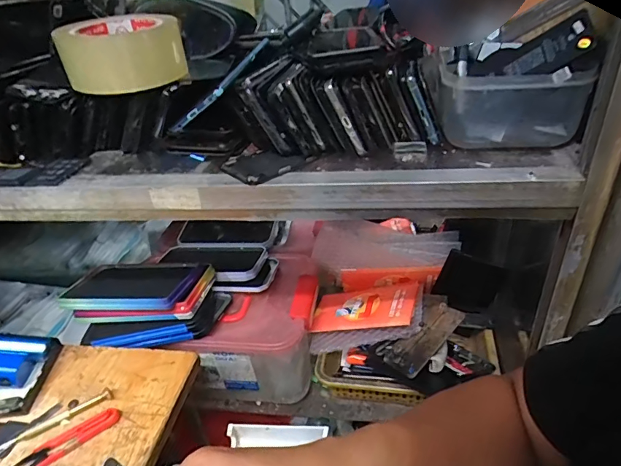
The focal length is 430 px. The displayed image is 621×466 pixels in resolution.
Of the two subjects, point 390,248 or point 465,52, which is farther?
point 390,248

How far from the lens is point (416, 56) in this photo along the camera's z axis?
0.382 meters

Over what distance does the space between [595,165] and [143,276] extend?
56.8 centimetres

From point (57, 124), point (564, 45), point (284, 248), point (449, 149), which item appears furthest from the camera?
point (284, 248)

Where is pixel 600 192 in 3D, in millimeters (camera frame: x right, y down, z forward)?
(232, -32, 335)

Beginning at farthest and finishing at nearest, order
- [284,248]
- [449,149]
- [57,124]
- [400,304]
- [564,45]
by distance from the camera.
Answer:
[284,248], [400,304], [57,124], [449,149], [564,45]

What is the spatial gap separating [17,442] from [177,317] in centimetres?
20.5

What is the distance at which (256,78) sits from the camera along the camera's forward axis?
42.1 cm

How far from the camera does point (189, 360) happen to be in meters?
0.514

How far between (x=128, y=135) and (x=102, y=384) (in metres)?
0.287

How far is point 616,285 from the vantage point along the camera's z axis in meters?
0.380

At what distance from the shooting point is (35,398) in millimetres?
487

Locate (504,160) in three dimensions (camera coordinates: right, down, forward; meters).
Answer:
(0.172, -0.064, 0.374)

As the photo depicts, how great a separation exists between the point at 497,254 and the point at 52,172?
1.896 feet

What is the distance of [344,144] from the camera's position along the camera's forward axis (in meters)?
0.404

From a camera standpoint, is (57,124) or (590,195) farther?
(57,124)

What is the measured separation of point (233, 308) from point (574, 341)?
0.432 m

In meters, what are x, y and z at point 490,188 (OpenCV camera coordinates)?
(0.149, -0.037, 0.348)

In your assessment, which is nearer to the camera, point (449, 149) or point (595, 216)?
point (595, 216)

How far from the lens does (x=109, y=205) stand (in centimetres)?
42.4

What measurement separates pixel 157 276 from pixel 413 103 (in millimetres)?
434

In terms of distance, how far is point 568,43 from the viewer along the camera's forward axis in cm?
32.9

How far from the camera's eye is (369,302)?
0.641 m
